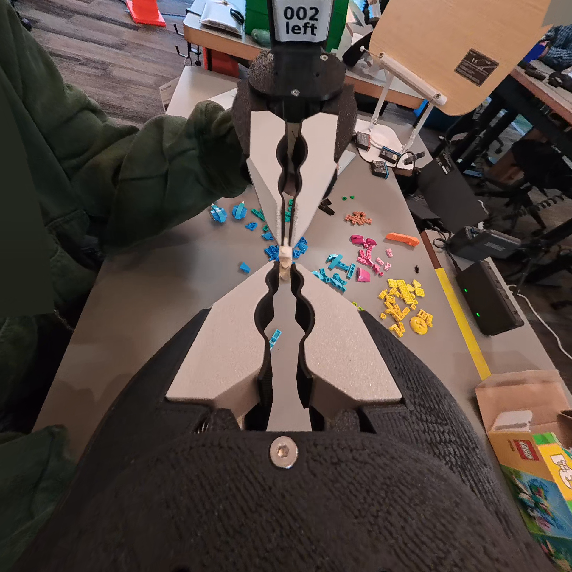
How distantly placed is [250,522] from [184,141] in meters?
0.287

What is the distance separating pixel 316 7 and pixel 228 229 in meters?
0.299

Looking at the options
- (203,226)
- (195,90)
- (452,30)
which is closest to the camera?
(203,226)

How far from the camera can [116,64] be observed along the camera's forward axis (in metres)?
1.879

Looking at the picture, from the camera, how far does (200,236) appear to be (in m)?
0.395

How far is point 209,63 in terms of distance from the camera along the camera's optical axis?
0.714 meters

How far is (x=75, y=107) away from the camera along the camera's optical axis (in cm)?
25.6

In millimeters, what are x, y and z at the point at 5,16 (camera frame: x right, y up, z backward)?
(-231, 222, -197)

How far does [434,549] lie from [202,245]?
398 mm

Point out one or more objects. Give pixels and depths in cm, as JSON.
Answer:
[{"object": "green sleeve", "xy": [148, 173], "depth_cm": 25.0}, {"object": "grey worktop", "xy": [130, 309], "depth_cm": 31.1}]

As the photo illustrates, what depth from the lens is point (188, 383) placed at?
0.068 m

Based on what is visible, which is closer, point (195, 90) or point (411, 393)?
point (411, 393)

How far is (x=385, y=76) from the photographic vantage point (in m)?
0.764

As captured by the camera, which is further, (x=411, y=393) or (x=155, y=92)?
(x=155, y=92)

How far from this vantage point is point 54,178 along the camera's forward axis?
0.853ft

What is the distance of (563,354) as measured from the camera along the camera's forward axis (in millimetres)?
1424

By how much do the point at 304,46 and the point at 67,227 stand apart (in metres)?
0.318

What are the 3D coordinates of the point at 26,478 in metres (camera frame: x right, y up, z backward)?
(-0.185, -0.137, -0.171)
